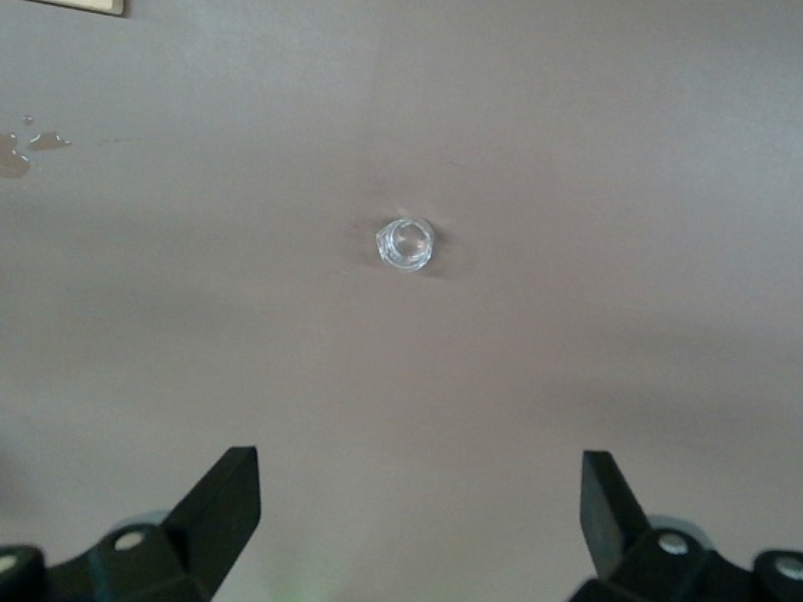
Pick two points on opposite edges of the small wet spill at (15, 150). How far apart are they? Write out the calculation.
Actual size ≈ 4.3 cm
Edge pixels: (15, 135), (15, 178)
Size in the image = 178 - 135 = 43 px
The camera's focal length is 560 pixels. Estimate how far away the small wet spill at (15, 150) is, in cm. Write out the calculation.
Distance = focal length × actual size / size in the image = 560 × 4.3 / 43 = 56.0 cm
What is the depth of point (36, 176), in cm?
56.2
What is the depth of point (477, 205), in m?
0.553
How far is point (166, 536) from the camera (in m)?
0.108
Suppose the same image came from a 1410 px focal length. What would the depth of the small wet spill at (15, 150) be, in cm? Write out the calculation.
Distance = focal length × actual size / size in the image = 1410 × 4.3 / 43 = 141.0 cm
